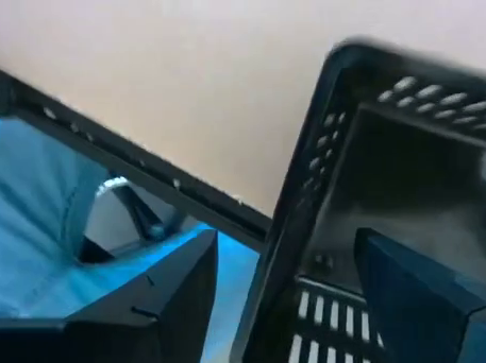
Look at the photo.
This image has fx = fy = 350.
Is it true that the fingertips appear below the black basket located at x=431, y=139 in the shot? Yes.
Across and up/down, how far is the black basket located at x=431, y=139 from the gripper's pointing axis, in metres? It's 0.056 metres right and 0.027 metres up.
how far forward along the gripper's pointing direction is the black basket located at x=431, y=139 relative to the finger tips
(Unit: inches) I'd say 1.6 inches.
